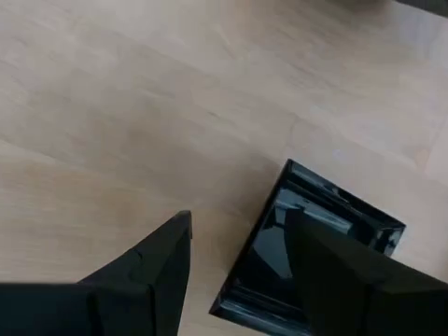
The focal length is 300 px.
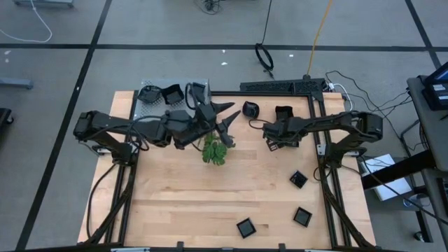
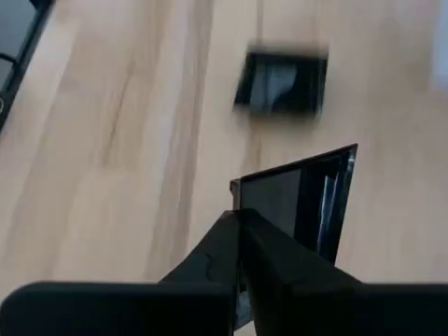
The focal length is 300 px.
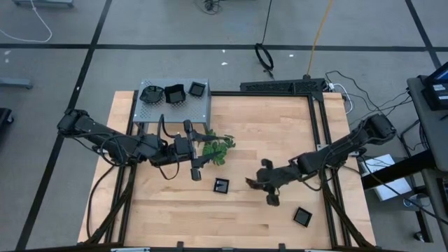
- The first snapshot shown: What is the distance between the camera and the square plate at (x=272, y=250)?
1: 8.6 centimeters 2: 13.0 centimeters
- 2
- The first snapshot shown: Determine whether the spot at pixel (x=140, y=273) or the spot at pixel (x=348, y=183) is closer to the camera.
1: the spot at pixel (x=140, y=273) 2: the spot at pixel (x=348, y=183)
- 1
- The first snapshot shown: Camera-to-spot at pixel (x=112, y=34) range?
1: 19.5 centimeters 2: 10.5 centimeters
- 2
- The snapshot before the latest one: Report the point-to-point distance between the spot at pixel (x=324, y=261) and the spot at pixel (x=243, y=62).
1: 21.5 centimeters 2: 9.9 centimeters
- 1
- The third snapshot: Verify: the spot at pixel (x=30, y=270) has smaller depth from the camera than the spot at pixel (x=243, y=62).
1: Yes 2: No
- 1
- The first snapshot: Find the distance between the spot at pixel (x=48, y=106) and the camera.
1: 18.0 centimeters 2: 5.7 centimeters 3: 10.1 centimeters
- 3
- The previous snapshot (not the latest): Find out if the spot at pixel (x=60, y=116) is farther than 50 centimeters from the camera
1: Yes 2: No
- 2
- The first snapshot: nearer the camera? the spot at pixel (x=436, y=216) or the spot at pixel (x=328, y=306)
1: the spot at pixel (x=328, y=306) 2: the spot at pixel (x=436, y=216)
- 1
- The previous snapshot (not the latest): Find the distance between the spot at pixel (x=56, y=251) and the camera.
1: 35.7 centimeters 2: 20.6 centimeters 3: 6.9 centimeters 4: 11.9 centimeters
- 2
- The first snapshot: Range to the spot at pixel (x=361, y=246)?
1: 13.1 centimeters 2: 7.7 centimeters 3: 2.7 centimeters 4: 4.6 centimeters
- 2
